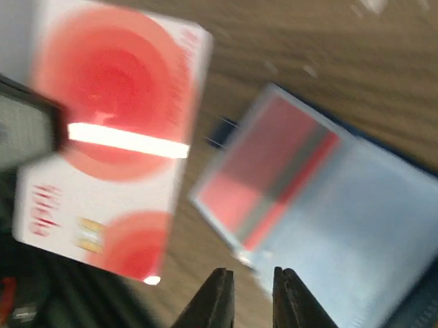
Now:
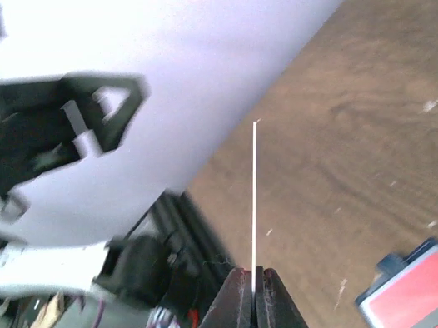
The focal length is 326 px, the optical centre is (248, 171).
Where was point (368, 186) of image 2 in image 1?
hidden
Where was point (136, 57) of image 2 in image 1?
out of view
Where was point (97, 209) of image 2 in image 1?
out of view
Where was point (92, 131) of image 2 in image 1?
out of view
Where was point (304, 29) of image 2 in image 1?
out of view
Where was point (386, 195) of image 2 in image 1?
[218, 52]
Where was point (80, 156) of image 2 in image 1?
out of view
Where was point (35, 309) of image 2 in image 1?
out of view
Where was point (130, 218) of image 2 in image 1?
out of view
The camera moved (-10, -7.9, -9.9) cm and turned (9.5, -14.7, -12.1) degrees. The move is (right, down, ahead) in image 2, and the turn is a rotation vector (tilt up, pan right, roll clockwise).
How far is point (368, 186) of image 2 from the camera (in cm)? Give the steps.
Same point in image 1: hidden, so can't triangulate
Depth: about 40.4 cm
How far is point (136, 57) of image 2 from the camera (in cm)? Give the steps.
Same point in image 1: out of view, so can't triangulate
Depth: about 62.0 cm
